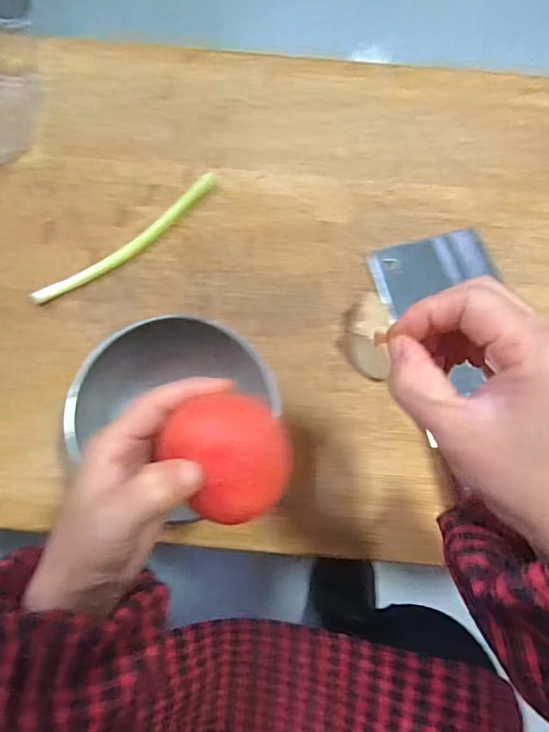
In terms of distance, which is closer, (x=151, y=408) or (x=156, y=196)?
(x=151, y=408)

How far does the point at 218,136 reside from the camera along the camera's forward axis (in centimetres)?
47.8

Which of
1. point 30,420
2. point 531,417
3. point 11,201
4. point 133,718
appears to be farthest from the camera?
point 11,201

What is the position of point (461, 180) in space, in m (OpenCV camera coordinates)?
(0.166, -0.166, 0.481)

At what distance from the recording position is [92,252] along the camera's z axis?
16.49 inches

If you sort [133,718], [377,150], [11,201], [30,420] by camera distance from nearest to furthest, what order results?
[133,718], [30,420], [11,201], [377,150]

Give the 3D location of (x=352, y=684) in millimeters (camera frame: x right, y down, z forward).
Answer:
(57, 237, 359)

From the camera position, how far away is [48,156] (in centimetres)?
44.6

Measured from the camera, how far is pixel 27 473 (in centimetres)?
37.8

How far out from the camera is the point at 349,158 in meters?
0.473

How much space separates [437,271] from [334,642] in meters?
0.315

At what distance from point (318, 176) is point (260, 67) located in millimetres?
133

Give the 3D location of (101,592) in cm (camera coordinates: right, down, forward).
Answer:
(-9.1, 11.9, 24.5)

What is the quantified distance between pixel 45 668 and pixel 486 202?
49.1 cm

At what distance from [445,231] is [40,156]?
37.0 cm

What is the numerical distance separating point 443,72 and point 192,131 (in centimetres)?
24.8

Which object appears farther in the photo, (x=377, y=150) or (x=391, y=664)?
(x=377, y=150)

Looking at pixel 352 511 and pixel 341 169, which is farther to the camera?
pixel 341 169

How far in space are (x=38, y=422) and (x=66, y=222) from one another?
0.579 feet

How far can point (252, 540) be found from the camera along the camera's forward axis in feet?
1.250

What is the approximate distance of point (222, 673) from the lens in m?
0.384

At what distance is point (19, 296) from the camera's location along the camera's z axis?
409mm

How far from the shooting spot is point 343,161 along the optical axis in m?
0.471
